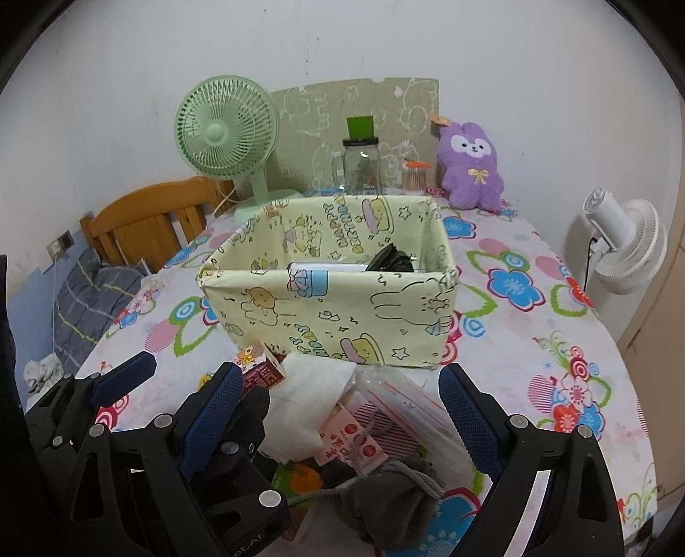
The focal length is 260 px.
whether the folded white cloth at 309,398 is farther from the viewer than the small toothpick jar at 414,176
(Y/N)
N.
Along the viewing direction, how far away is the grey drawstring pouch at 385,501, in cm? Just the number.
10.2
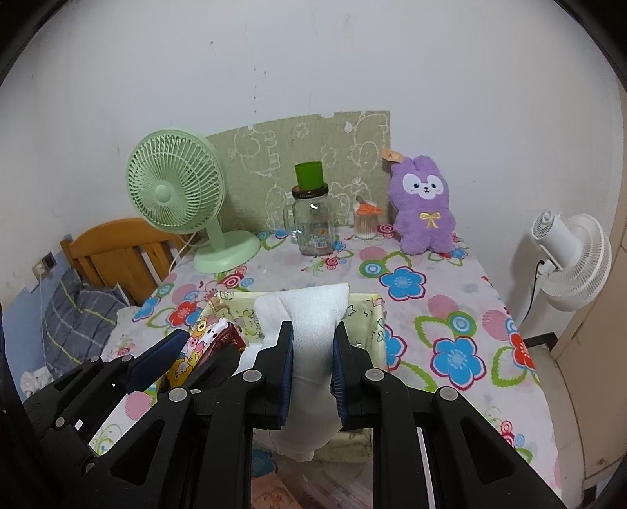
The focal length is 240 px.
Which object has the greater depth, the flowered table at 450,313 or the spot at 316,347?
flowered table at 450,313
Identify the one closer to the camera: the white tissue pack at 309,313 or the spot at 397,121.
white tissue pack at 309,313
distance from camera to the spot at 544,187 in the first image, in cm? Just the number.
51.3
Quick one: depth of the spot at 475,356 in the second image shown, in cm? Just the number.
25.2
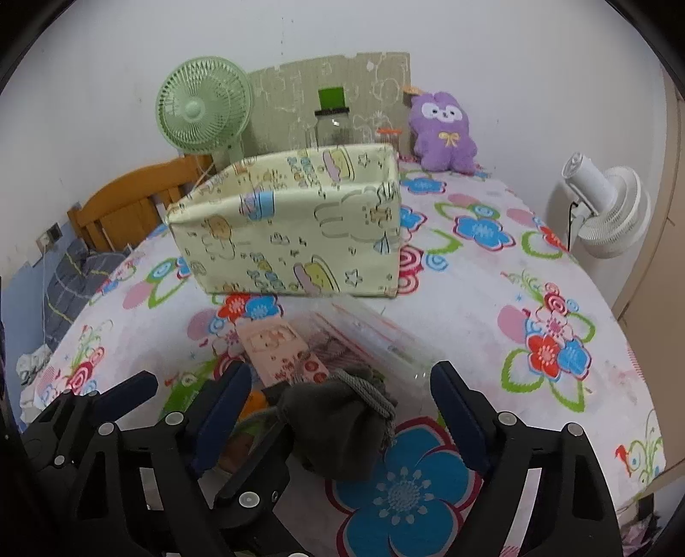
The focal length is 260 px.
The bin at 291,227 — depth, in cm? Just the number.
18.3
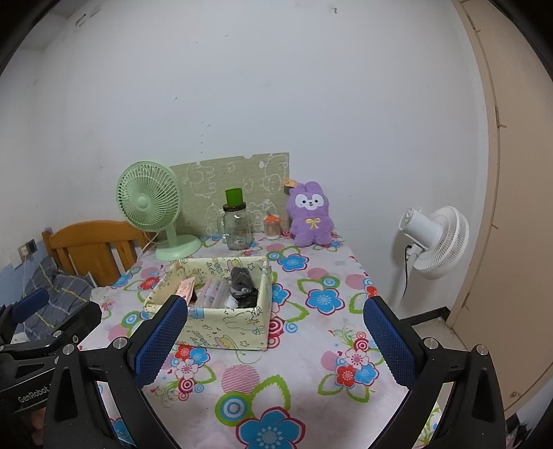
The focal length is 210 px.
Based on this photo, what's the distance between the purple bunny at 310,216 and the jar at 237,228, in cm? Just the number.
22.7
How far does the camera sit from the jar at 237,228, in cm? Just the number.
64.3
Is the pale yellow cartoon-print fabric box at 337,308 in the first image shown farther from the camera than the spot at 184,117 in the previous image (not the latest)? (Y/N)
N.
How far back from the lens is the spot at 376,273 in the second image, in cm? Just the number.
43.1
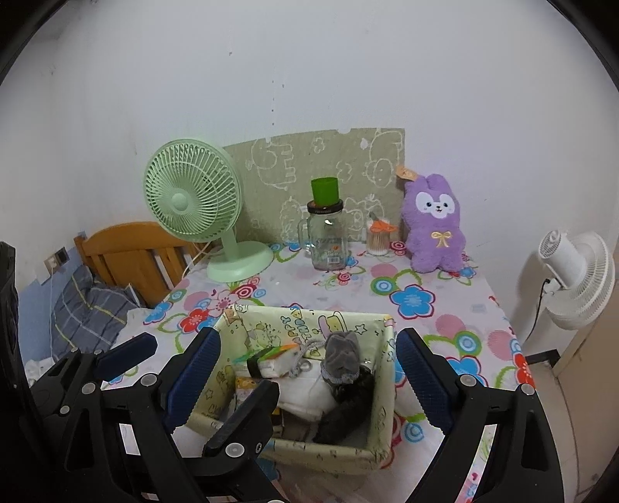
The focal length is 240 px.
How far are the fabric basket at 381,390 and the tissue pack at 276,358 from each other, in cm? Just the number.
11.6
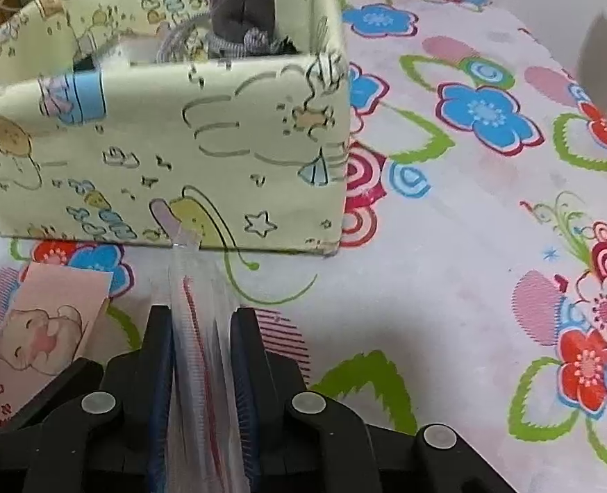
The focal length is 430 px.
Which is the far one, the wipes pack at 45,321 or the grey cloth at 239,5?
grey cloth
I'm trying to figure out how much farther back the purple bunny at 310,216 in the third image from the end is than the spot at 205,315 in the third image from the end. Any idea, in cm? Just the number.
36.7
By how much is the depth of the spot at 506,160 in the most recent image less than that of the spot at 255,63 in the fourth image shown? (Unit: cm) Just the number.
30.9
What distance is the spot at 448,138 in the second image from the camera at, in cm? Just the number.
44.2
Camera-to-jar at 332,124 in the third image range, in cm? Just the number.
44.7
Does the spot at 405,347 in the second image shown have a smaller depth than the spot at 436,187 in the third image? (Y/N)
Y.
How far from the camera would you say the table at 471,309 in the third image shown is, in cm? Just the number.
19.7
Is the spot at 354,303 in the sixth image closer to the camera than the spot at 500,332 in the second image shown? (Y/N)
Y.
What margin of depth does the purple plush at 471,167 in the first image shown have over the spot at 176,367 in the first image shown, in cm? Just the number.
19.5
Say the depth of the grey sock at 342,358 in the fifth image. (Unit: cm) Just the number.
20.6
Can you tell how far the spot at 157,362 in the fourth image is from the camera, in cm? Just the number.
6.9
